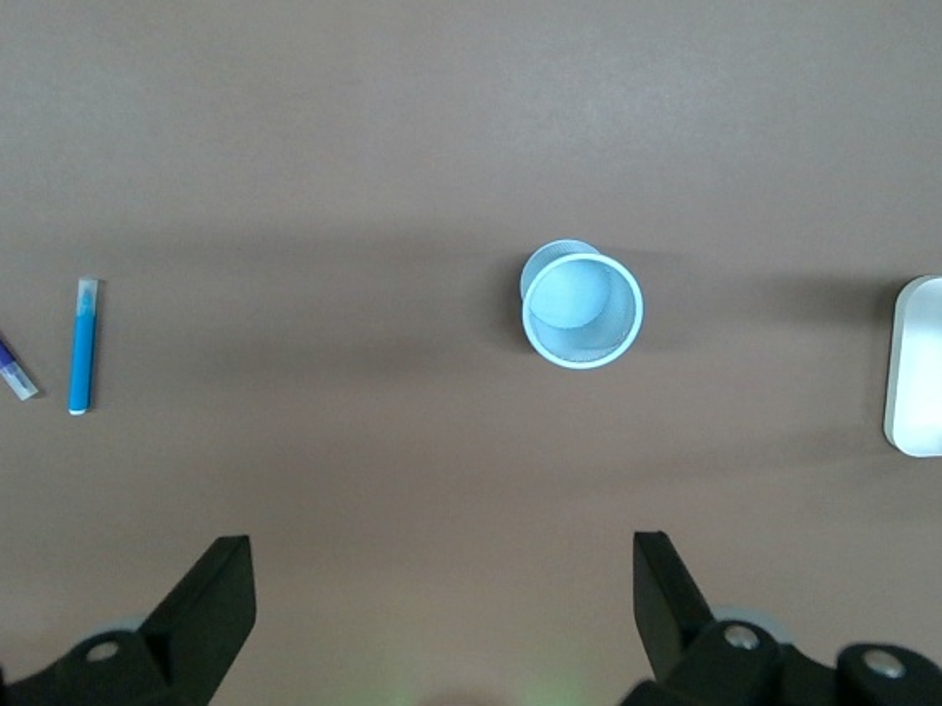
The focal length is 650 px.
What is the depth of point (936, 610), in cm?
64.9
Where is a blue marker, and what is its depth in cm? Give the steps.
Position in the image: (87, 286)
Endpoints: (78, 415), (90, 278)
Size in the image = sqrt((90 - 78)^2 + (415 - 278)^2) = 138 px
True size ≈ 13.0 cm
Distance = focal length * true size / size in the image = 650 * 13.0 / 138 = 61.2 cm
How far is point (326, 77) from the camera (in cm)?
54.2
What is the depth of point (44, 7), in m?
0.532
